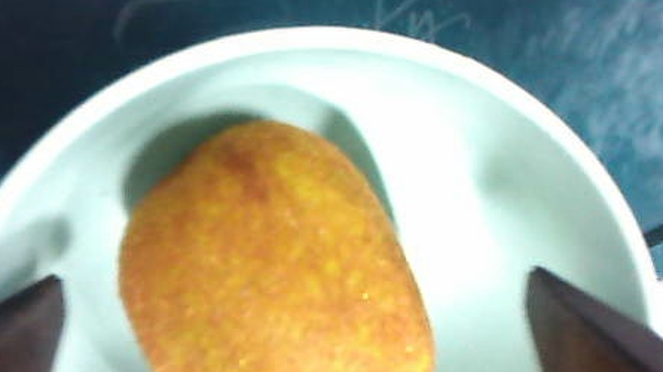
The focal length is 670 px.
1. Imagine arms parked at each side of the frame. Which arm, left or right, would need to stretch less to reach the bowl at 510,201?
right
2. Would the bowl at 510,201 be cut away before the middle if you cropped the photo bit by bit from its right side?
yes
